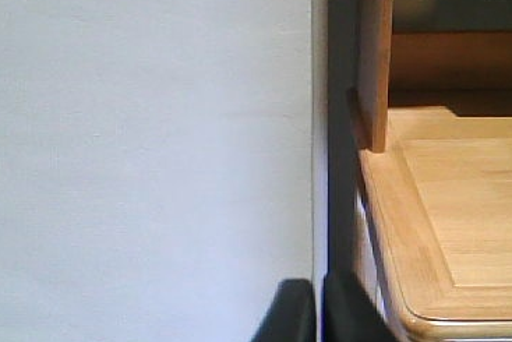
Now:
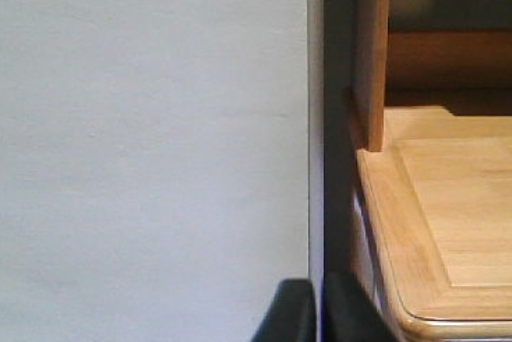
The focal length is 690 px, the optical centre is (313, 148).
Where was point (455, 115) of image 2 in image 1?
[458, 115]
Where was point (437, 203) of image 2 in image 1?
[440, 203]
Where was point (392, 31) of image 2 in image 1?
[396, 32]
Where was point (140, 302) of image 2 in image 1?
[143, 302]
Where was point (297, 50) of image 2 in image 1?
[301, 51]
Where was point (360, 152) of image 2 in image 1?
[364, 153]
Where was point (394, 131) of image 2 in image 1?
[397, 132]
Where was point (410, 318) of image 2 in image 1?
[414, 318]
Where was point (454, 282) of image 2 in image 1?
[457, 282]
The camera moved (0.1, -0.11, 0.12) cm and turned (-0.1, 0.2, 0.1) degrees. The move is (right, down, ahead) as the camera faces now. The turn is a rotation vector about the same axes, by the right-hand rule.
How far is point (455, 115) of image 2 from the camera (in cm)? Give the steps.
Same point in image 1: (458, 115)
Lens distortion: small
With the camera's turn undone = (458, 115) rotated by (0.1, -0.2, -0.1) degrees = (455, 114)
Parallax in y = 114 - 115 = -1 px, too small to triangulate
Estimated depth ~ 83.9 cm
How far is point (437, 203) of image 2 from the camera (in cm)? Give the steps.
Same point in image 1: (440, 203)
Lens distortion: small
With the camera's turn undone = (440, 203) rotated by (0.1, -0.2, -0.1) degrees = (438, 202)
Parallax in x = 438 - 437 = 1 px, too small to triangulate
Estimated depth ~ 62.4 cm
